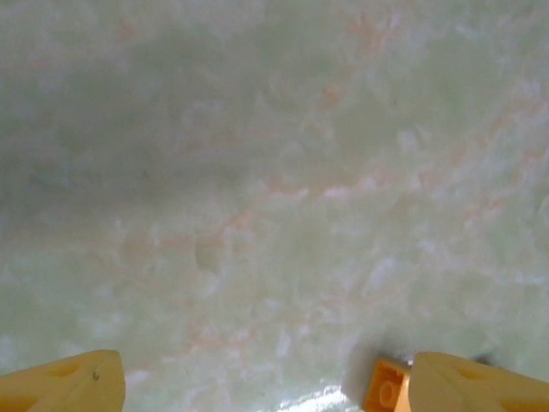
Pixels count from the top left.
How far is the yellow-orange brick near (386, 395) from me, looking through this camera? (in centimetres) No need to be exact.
Looks like 23 cm.
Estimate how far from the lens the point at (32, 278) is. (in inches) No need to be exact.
That's 8 in.
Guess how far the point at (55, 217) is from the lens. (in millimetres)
Looks like 214 mm.
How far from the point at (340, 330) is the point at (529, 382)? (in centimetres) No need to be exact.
Around 17 cm.
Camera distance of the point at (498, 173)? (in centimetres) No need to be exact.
Estimated at 28 cm.
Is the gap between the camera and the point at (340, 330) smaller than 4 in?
No
